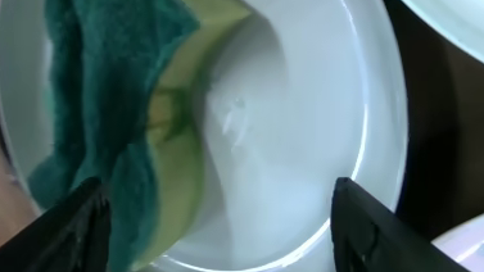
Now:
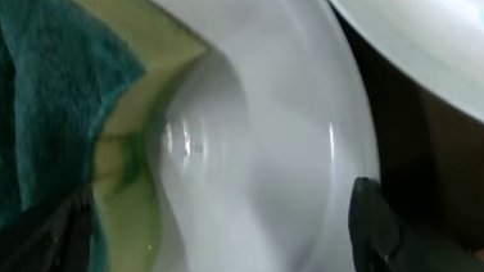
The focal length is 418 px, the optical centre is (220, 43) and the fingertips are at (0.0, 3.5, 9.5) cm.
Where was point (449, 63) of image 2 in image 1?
[481, 28]
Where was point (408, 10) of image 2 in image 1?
out of view
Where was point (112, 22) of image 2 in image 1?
out of view
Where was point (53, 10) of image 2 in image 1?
out of view
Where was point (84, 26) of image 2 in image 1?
out of view
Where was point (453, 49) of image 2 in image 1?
out of view
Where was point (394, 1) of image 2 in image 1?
out of view
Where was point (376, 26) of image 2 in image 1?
out of view
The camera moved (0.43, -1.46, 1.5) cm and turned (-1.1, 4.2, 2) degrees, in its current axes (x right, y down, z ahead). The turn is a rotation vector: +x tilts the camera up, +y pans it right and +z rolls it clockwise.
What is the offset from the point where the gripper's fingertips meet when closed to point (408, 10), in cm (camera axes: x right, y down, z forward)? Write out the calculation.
Match in image 1: out of view, so can't triangulate
Depth by eye ≈ 9.7 cm
Right of the camera = (x - centre x) · depth / focal length = (408 - 220) · 9.7 / 418 = 4.4 cm
Down from the camera = (y - centre y) · depth / focal length = (10 - 43) · 9.7 / 418 = -0.8 cm
Offset = (right, down, depth) - fingertips = (4.4, -0.8, 9.7) - (0.0, 3.5, 9.5) = (4.4, -4.3, 0.2) cm
Between the fingers? no
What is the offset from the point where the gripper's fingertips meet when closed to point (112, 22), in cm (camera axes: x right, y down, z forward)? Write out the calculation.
Match in image 1: out of view, so can't triangulate
Depth by eye ≈ 11.5 cm
Right of the camera = (x - centre x) · depth / focal length = (112 - 220) · 11.5 / 418 = -3.0 cm
Down from the camera = (y - centre y) · depth / focal length = (22 - 43) · 11.5 / 418 = -0.6 cm
Offset = (right, down, depth) - fingertips = (-3.0, -0.6, 11.5) - (0.0, 3.5, 9.5) = (-3.0, -4.1, 2.0) cm
Between the fingers? no
